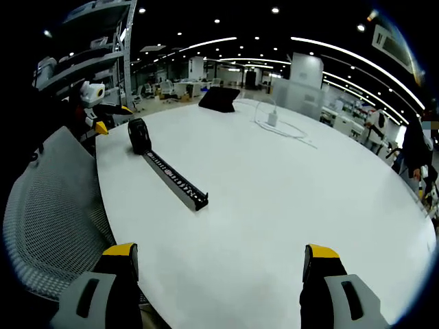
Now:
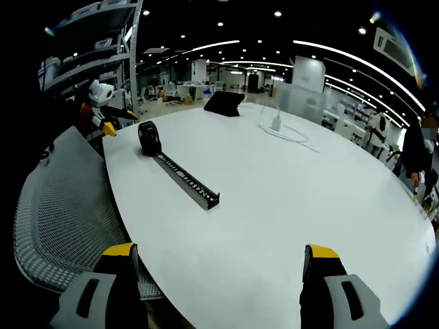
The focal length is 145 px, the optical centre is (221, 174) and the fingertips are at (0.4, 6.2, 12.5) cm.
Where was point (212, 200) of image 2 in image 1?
[200, 200]
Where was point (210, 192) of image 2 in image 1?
[199, 192]
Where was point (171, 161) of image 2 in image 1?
[160, 159]
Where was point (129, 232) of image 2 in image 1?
[114, 236]
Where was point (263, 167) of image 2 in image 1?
[257, 164]
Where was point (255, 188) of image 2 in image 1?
[248, 187]
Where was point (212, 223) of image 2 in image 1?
[201, 226]
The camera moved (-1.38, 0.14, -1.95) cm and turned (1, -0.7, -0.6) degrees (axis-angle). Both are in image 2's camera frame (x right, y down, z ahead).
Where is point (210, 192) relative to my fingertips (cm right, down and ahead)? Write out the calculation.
In image 1: (199, 192)
Lens distortion: small
With the camera's turn undone = (199, 192) rotated by (-1, 0.7, 0.6) degrees = (201, 194)
Parallax in x = 201 − 210 = -9 px, too small to triangulate
Depth by eye ≈ 24.2 cm
Right of the camera = (x − centre x) × depth / focal length = (210 − 221) × 24.2 / 145 = -1.8 cm
Down from the camera = (y − centre y) × depth / focal length = (192 − 174) × 24.2 / 145 = 3.0 cm
From the fingertips = (right, down, depth) − fingertips = (-1.8, 3.0, 24.2) − (0.4, 6.2, 12.5) = (-2.2, -3.2, 11.7) cm
Between the fingers? no
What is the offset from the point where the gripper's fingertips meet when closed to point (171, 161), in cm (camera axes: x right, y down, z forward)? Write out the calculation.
In image 1: (160, 159)
Lens distortion: small
With the camera's turn undone = (160, 159) rotated by (-1, 0.7, 0.6) degrees = (162, 161)
Parallax in x = 162 − 171 = -9 px, too small to triangulate
Depth by eye ≈ 31.7 cm
Right of the camera ≈ -11.2 cm
Down from the camera ≈ -2.9 cm
From the fingertips = (right, down, depth) − fingertips = (-11.2, -2.9, 31.7) − (0.4, 6.2, 12.5) = (-11.6, -9.1, 19.2) cm
Between the fingers? no
